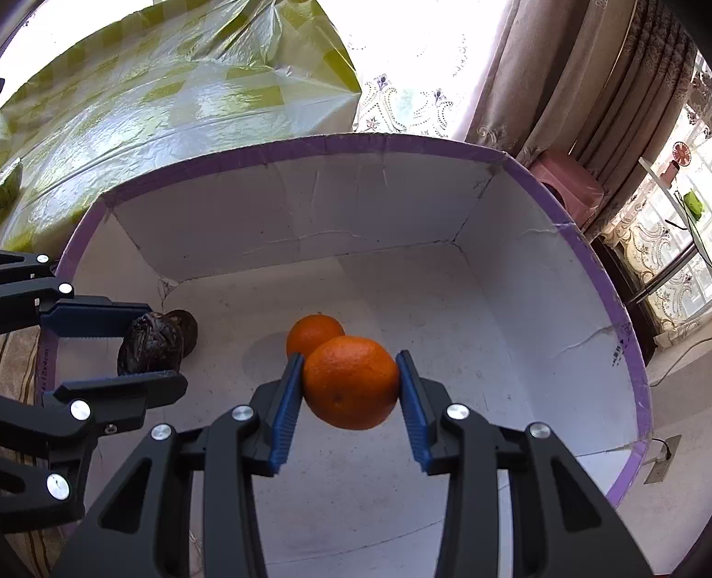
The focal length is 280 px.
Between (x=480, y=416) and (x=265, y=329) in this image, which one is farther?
(x=265, y=329)

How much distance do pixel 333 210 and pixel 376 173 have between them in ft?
0.142

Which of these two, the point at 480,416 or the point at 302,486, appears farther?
the point at 302,486

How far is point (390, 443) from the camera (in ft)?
0.573

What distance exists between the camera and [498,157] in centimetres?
18.1

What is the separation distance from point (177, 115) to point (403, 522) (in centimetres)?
36.8

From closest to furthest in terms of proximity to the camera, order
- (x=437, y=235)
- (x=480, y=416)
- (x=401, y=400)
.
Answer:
(x=480, y=416) < (x=401, y=400) < (x=437, y=235)

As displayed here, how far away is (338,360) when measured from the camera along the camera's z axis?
101 mm

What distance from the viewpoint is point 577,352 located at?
15.6 centimetres

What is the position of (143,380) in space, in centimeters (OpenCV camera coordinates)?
(-7.4, 3.2, 7.4)

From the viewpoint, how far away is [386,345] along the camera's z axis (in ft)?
0.696

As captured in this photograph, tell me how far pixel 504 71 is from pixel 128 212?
96.9cm

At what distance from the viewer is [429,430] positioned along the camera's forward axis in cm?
7.1

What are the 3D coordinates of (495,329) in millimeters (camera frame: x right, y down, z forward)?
(125, 36, 229)

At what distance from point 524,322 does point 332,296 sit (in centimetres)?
16.3

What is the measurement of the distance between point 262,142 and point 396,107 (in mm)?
914

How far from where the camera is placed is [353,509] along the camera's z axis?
0.148m

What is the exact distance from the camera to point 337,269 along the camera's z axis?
9.49 inches

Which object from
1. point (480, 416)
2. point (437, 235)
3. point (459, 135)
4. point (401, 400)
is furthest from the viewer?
point (459, 135)

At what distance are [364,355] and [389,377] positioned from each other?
0.013 metres

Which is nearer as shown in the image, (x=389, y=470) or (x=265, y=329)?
(x=389, y=470)

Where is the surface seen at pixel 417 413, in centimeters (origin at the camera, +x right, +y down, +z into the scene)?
(1.9, 3.7, 7.8)

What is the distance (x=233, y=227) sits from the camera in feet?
0.613
